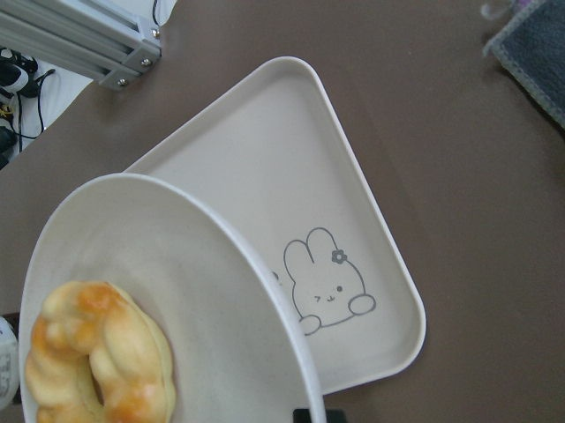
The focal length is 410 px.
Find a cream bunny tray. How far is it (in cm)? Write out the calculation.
Location: (266, 156)
Edges: (209, 107), (409, 362)
Size in the image = √((409 - 209)² + (362 - 107)²) = 324 px
Physical size ≈ 23.2 cm
Distance = focal length × physical size / size in the image = 410 × 23.2 / 324 = 29.4 cm
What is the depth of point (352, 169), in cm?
26.6
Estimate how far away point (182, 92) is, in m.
0.350
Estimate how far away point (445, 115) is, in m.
0.240
